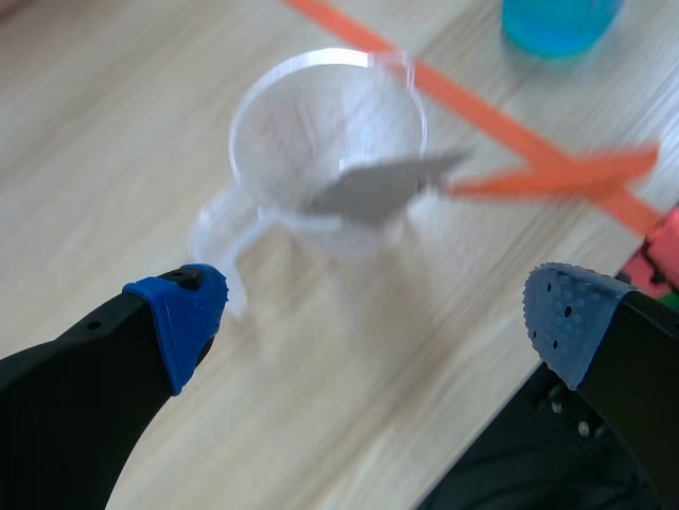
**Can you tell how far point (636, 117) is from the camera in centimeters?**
27.0

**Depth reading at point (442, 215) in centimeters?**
26.7

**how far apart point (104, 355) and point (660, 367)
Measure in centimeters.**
9.8

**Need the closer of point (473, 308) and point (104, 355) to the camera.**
point (104, 355)

